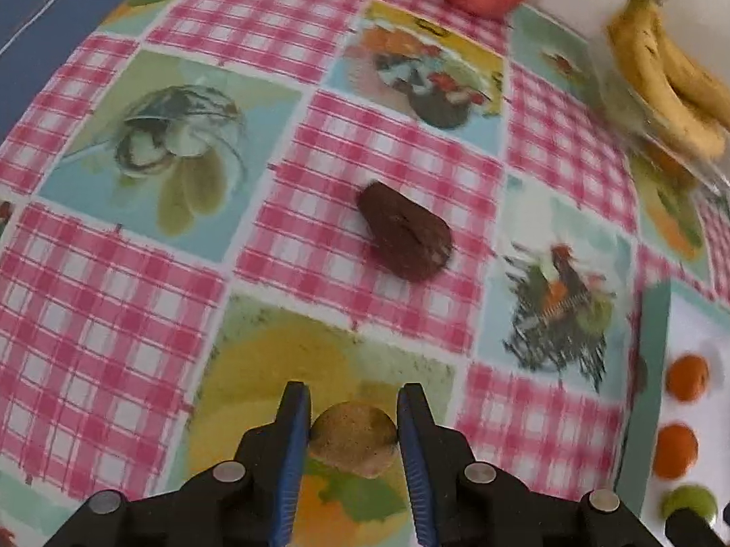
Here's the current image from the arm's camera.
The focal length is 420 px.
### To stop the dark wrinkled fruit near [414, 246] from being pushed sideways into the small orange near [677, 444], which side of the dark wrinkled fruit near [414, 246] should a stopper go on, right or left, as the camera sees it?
right

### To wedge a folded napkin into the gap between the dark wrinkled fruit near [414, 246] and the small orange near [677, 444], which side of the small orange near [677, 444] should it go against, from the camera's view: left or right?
left

